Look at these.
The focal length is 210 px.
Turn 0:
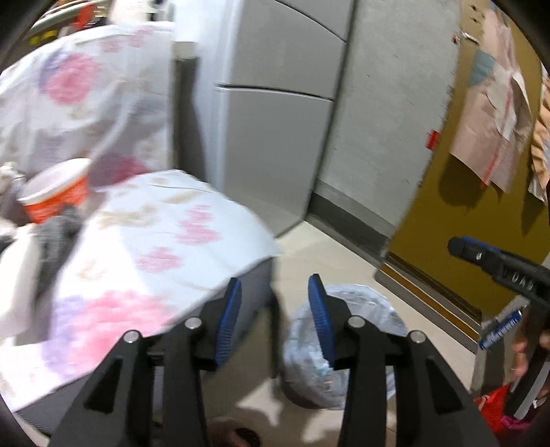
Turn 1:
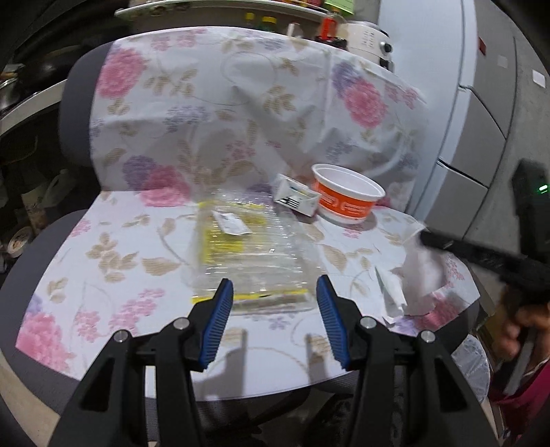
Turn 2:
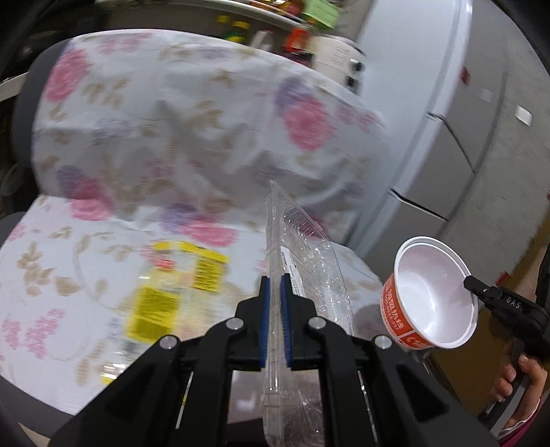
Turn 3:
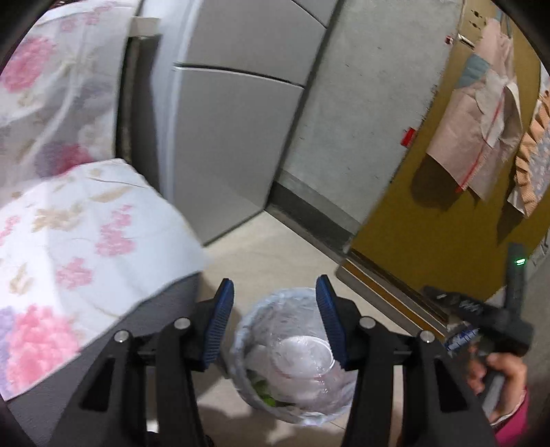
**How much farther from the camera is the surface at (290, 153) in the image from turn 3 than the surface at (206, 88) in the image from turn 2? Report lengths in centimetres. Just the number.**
62.8

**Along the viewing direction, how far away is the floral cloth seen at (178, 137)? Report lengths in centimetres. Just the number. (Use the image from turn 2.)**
29.0

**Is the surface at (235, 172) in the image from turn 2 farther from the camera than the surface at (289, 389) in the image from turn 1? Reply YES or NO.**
YES

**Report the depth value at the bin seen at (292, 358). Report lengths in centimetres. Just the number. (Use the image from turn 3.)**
39.6

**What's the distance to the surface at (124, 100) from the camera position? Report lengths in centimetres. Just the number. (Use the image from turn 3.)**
33.8

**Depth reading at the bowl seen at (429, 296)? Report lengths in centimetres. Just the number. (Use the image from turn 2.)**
22.8

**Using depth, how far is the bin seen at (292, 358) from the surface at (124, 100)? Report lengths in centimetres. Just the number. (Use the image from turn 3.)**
71.3

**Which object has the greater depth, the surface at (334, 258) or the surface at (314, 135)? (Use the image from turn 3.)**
surface at (334, 258)

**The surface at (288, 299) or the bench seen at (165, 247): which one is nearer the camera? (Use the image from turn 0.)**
bench seen at (165, 247)

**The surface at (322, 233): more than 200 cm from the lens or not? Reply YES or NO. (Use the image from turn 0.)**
NO

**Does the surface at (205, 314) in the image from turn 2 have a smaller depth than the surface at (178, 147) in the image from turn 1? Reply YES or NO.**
YES

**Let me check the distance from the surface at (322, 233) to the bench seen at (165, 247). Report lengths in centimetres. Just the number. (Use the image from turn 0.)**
89.3

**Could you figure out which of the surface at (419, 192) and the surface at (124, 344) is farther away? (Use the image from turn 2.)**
surface at (419, 192)

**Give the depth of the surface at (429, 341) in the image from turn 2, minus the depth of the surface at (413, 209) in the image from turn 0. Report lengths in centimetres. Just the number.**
-53.8

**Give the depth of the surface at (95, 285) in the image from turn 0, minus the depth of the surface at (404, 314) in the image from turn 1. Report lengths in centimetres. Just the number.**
-6.2

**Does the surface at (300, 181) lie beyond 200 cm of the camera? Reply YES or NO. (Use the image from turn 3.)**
NO

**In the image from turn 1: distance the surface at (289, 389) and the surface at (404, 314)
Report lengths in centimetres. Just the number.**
16.5

